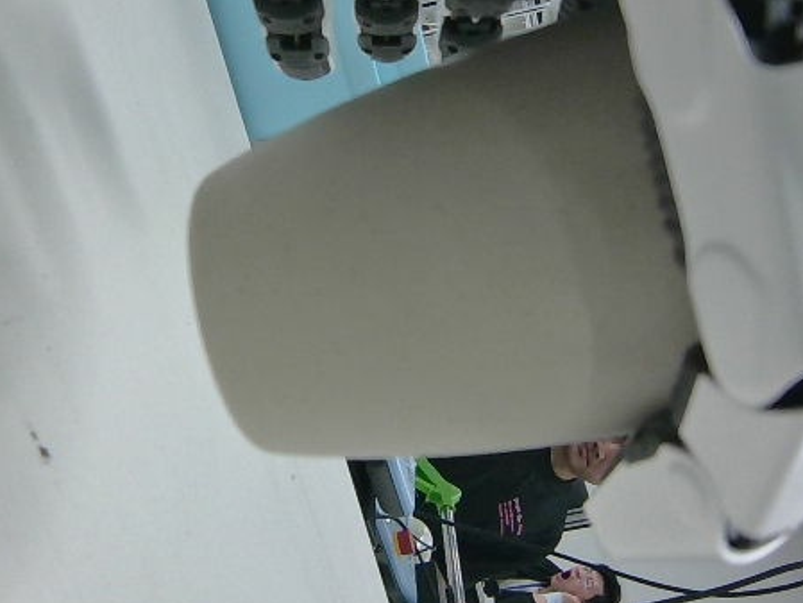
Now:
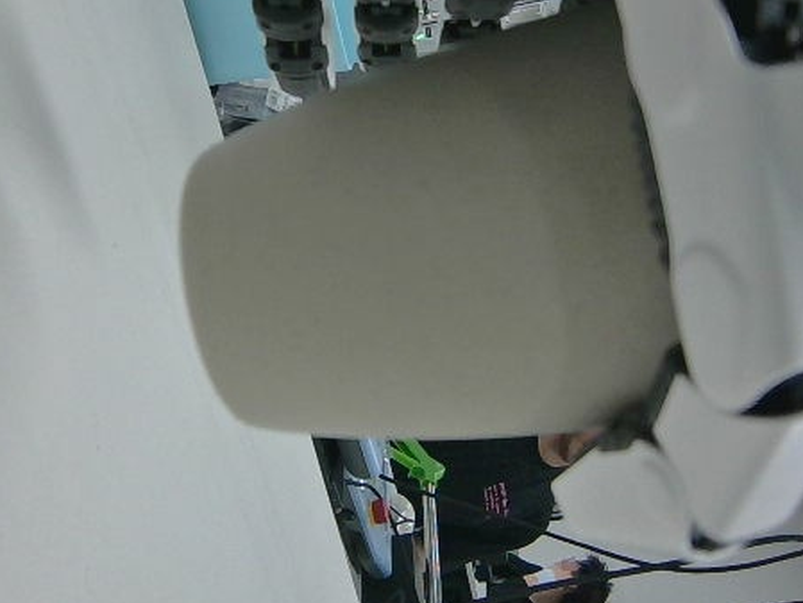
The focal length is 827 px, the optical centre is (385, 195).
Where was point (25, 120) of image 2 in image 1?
[112, 213]
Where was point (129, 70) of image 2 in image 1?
[188, 142]
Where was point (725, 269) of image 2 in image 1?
moved
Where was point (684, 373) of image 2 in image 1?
on the gripper
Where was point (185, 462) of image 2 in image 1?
[258, 533]
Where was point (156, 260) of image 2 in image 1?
hidden
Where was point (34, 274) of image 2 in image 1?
[130, 369]
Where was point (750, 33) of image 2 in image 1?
on the gripper
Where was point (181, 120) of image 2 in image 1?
hidden
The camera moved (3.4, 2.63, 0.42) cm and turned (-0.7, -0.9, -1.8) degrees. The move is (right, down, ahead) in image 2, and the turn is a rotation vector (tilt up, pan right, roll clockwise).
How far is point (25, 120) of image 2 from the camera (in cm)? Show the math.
In image 1: (112, 213)
Lens distortion: small
With the camera's turn undone = (112, 213) rotated by (0.7, 0.9, 1.8) degrees = (126, 194)
Parallax in x = 126 - 25 = 101 px
Pixels from centre = 126 - 385 = -259 px
Depth = (focal length * move right - pixels from centre * move ahead) / parallax = (827 * 3.4 - (-259) * 0.42) / 101 = (2811.8 - (-108.78)) / 101 = 2920.58 / 101 = 28.9 cm
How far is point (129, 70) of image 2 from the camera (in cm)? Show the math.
In image 1: (188, 142)
Lens distortion: small
With the camera's turn undone = (188, 142) rotated by (0.7, 0.9, 1.8) degrees = (203, 126)
Parallax in x = 203 - 129 = 74 px
Pixels from centre = 203 - 385 = -182 px
Depth = (focal length * move right - pixels from centre * move ahead) / parallax = (827 * 3.4 - (-182) * 0.42) / 74 = (2811.8 - (-76.44)) / 74 = 2888.24 / 74 = 39.0 cm
